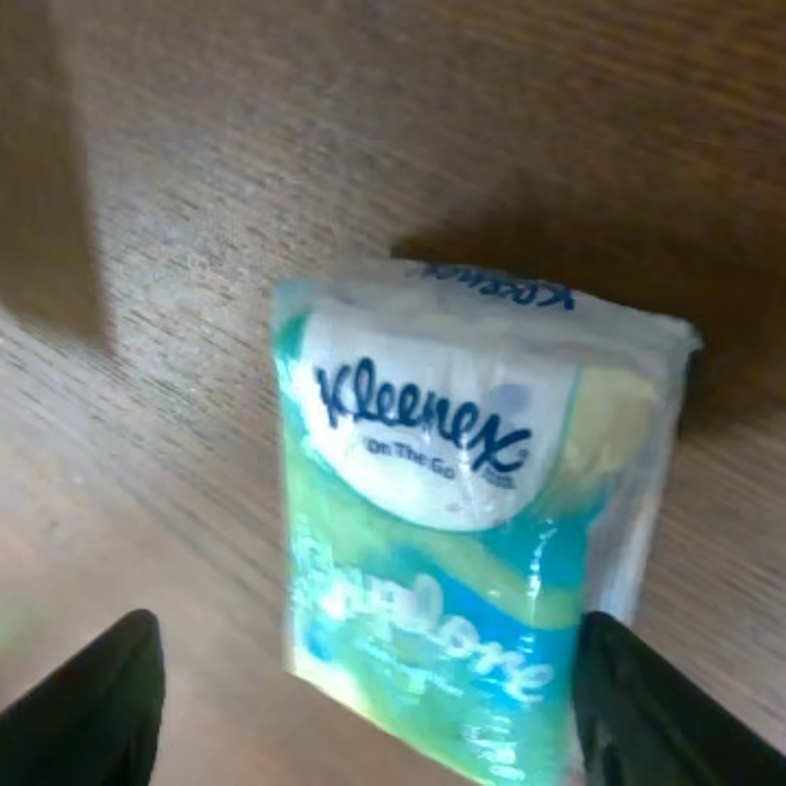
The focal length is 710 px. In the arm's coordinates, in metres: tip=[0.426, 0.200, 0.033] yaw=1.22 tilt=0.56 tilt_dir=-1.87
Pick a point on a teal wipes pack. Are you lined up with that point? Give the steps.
Teal wipes pack: pixel (481, 389)
Spot straight below the gripper: (380, 624)
Error right in the picture ≈ 0.010 m
Error up in the picture ≈ 0.039 m
Picture right, in the arm's axes = (cos(yaw), sin(yaw)) = (cos(1.22), sin(1.22)) = (0.344, 0.939)
Picture up, in the arm's axes = (-sin(yaw), cos(yaw)) = (-0.939, 0.344)
Move = error right × picture right + error up × picture up = 0.010 × (0.344, 0.939) + 0.039 × (-0.939, 0.344) = (-0.033, 0.023) m
Target = tip + move = (0.426, 0.200) + (-0.033, 0.023) = (0.393, 0.223) m
Length of the move = √((-0.033)² + 0.023²) = 0.040 m
Lined up (within 0.02 m)? 0.040 ≥ 0.02, so no
